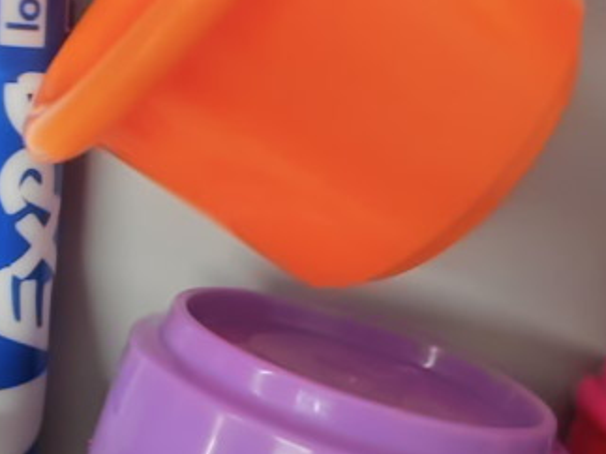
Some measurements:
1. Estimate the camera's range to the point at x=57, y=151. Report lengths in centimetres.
8.2
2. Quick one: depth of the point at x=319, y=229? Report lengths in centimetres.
8.5
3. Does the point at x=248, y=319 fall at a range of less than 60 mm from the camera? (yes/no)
No
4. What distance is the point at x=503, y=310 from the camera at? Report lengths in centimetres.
12.6
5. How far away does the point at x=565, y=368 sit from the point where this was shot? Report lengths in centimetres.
12.9
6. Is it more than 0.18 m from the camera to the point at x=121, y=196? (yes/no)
No
